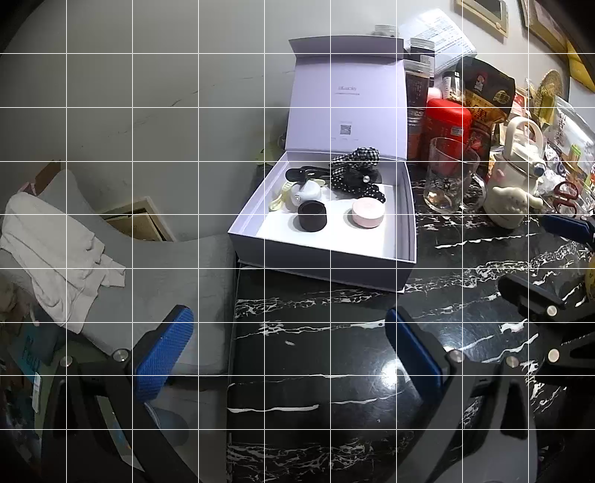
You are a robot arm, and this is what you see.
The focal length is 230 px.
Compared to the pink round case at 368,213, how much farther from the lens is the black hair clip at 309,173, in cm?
5.9

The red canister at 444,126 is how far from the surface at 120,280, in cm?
97.7

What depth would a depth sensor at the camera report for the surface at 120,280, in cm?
60.2

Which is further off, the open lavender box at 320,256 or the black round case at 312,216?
black round case

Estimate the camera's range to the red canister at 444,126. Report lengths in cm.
32.6

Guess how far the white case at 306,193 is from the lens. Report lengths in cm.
34.8

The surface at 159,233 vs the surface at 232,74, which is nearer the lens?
surface at 232,74

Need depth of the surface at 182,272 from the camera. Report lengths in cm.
69.2

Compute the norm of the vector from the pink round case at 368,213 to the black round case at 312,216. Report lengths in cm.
8.3

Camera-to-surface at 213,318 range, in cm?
57.1

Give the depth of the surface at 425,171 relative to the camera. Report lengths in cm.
42.3

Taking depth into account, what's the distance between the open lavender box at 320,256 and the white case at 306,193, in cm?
13.1

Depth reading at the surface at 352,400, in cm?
17.9

